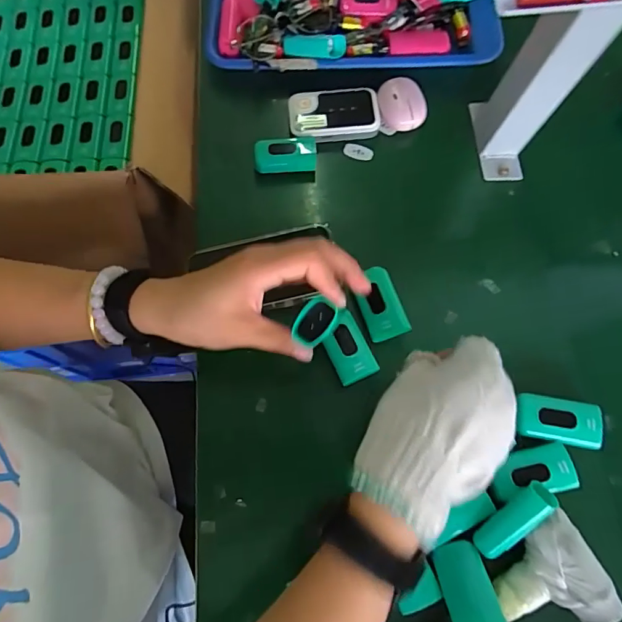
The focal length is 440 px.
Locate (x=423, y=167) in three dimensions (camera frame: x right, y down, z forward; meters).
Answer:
(0.126, -0.164, 0.511)

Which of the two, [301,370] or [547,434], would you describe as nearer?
[547,434]

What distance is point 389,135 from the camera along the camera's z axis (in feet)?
1.626

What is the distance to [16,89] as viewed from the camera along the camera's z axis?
0.525 meters

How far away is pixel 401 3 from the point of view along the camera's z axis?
52.4cm

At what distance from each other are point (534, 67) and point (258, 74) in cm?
28.2

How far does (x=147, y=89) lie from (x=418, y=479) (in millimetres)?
527

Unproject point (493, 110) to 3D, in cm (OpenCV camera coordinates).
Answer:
(18.3, -20.3, 45.8)

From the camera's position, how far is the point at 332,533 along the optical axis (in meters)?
0.254

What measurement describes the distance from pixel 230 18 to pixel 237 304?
39.7cm

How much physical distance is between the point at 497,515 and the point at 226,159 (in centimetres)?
42.9

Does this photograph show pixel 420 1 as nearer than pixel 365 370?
No

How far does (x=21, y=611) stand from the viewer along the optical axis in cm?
22.7

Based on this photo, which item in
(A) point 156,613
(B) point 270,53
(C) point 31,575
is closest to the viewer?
(C) point 31,575

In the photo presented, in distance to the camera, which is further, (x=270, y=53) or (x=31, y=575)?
(x=270, y=53)

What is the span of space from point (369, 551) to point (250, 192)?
0.378 m

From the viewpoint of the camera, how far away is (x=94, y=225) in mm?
414

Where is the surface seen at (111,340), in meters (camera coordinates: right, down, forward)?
(-0.155, 0.023, 0.325)

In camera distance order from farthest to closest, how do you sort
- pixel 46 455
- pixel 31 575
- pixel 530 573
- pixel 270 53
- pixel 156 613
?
pixel 270 53 → pixel 156 613 → pixel 530 573 → pixel 46 455 → pixel 31 575

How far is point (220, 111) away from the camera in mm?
498

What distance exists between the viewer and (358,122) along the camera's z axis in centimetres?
47.7

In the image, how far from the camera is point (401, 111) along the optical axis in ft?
1.581

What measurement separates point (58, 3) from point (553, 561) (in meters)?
0.836
